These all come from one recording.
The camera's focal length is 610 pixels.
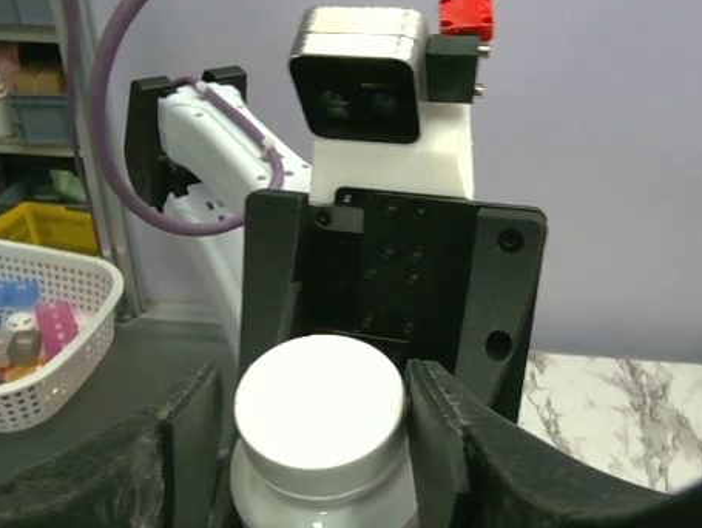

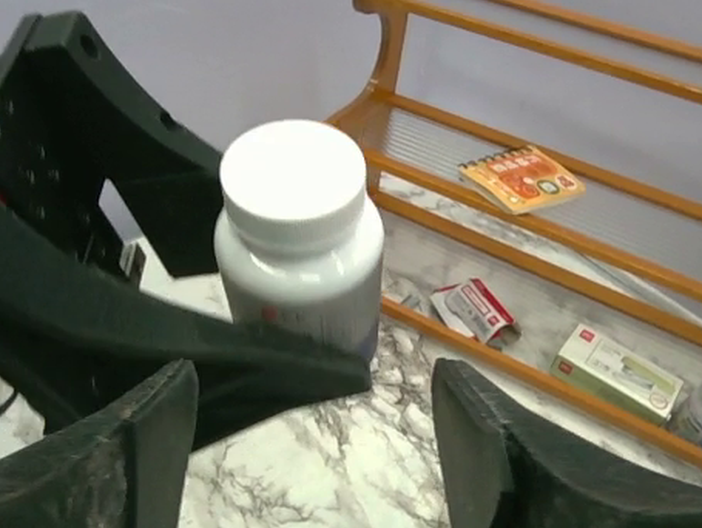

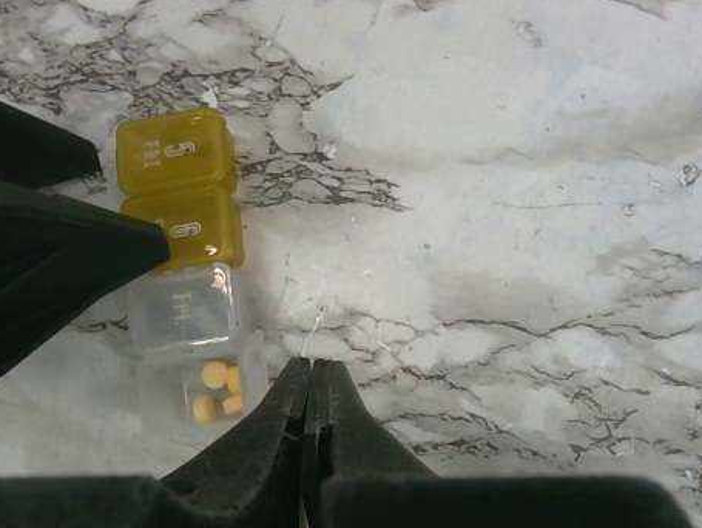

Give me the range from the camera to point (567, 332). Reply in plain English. I'd say 0.214 m.
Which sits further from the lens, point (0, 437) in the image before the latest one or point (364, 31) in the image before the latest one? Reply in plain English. Point (364, 31) in the image before the latest one, it's more distant.
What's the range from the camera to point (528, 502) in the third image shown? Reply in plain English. It's about 0.033 m away.
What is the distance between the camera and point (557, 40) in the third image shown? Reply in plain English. Maybe 0.235 m.
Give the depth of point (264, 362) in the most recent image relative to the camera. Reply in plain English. 0.227 m.
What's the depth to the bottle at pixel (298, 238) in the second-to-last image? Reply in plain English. Maybe 0.155 m.
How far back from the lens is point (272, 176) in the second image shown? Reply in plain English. Point (272, 176) in the second image shown sits about 0.160 m away.
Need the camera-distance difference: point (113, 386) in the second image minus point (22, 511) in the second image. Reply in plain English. Point (113, 386) in the second image sits 0.101 m further back.
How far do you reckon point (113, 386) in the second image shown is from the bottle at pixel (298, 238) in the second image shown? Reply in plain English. I get 0.067 m.
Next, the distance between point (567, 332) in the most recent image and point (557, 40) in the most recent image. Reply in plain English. I'd say 0.111 m.
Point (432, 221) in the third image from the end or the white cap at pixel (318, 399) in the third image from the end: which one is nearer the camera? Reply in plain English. Should be the white cap at pixel (318, 399) in the third image from the end.
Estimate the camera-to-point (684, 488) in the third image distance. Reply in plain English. Its depth is about 0.200 m.
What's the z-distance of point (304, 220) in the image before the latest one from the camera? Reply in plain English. About 0.151 m from the camera.
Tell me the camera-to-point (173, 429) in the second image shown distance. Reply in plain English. It's about 0.124 m away.
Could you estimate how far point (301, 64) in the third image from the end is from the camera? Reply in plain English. That's 0.191 m.
